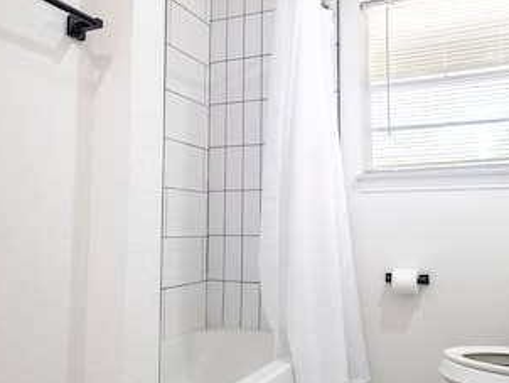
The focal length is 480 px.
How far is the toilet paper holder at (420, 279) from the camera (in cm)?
221.1
